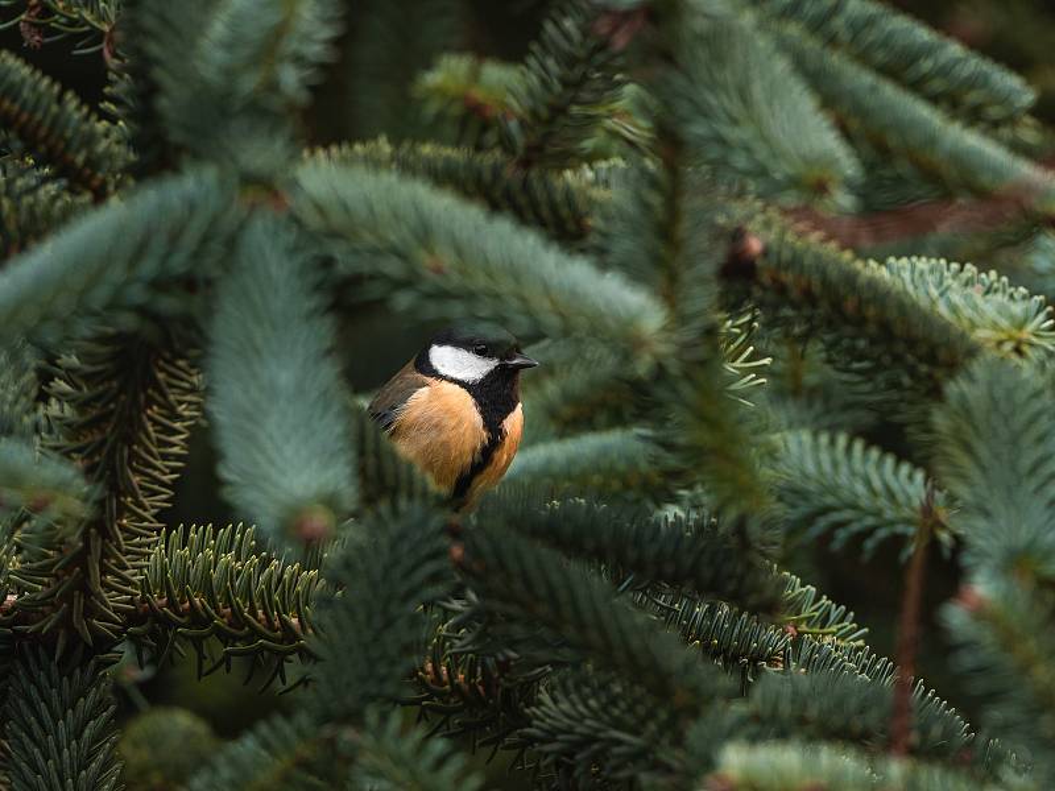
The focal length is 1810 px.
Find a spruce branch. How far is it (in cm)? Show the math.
Pixel: (468, 260)
Edge pixels: (292, 194), (661, 336)
Size in the image = sqrt((661 - 292)**2 + (336 - 194)**2) = 395 px
True size ~ 10.2 cm
Depth = focal length * true size / size in the image = 1810 * 10.2 / 395 = 46.7 cm
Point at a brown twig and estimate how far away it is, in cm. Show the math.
Pixel: (911, 629)
Edge pixels: (896, 753), (927, 484)
Size in the image = sqrt((927 - 896)**2 + (753 - 484)**2) = 271 px
True size ~ 7.1 cm
Depth = focal length * true size / size in the image = 1810 * 7.1 / 271 = 47.4 cm
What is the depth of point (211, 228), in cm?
47.2
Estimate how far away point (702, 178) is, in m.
0.50
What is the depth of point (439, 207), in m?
0.47
